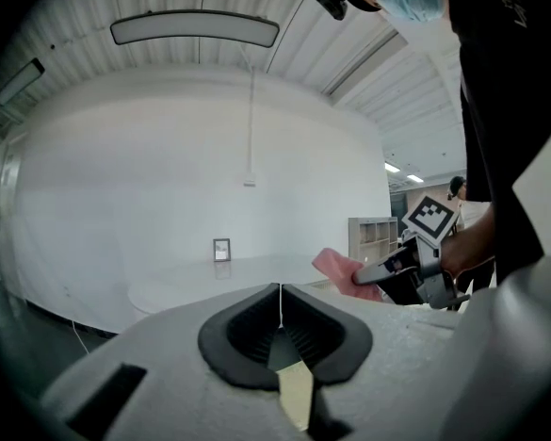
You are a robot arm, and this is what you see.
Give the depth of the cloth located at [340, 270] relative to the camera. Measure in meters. 0.23 meters
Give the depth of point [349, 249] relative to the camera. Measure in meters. 1.36 meters
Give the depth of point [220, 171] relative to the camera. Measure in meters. 0.97 meters
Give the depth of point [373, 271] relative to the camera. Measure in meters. 0.20 meters
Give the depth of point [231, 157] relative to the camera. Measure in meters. 0.99 meters
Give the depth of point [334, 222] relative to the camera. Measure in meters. 1.31 meters
